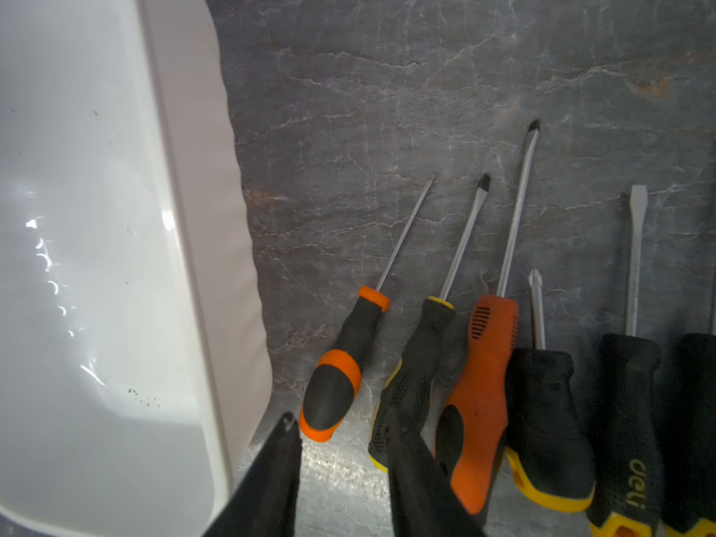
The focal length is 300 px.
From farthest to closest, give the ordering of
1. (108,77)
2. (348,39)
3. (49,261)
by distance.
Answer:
(348,39) → (49,261) → (108,77)

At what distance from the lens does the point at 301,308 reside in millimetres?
184

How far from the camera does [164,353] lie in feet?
0.57

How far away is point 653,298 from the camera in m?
0.16

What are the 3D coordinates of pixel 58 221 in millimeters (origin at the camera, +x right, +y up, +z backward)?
(-173, 25, -163)

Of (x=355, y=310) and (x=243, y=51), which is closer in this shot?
(x=355, y=310)

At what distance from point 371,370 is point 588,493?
10.3cm

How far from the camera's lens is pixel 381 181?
0.616 ft

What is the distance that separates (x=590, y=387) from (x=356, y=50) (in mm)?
231

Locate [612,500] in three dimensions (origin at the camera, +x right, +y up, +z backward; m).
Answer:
(0.107, -0.091, -0.136)

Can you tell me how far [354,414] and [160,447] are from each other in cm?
10.9

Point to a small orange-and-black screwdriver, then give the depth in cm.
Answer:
[345,363], 15.6 cm

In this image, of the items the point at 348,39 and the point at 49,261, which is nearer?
the point at 49,261

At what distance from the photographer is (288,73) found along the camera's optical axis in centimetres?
20.5

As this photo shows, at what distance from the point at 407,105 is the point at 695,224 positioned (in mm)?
164

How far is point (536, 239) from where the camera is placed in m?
0.17

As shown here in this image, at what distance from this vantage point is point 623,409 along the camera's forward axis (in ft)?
0.47

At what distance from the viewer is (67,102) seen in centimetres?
14.5
